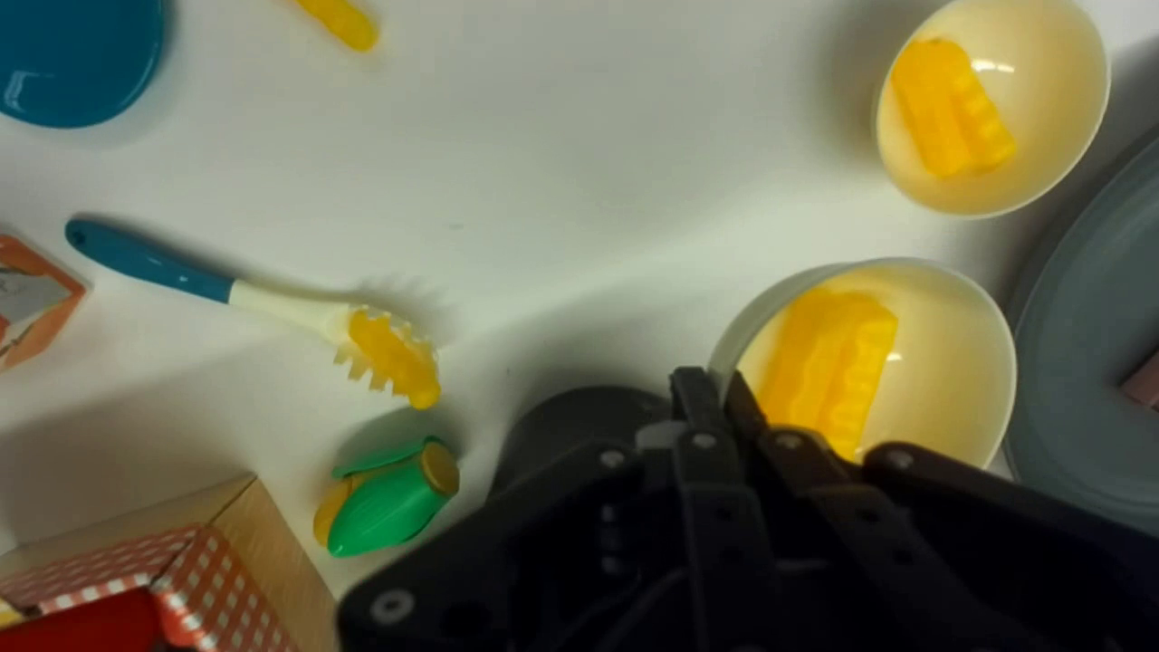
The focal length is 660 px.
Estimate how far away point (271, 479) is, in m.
0.341
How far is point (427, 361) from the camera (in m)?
0.289
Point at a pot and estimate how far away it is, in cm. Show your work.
Position in the image: (579, 417)
Endpoints: (500, 454), (658, 395)
Size in the image = √((658 - 500)² + (454 - 395)²) = 169 px
Real size ≈ 7.7 cm
Depth = focal length · real size / size in the image = 660 · 7.7 / 169 = 30.1 cm
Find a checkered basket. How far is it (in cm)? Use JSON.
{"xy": [227, 589], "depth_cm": 27.2}
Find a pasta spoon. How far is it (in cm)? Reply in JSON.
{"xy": [149, 258], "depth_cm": 28.2}
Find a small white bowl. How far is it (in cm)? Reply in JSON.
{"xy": [951, 399], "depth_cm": 18.1}
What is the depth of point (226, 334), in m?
0.308
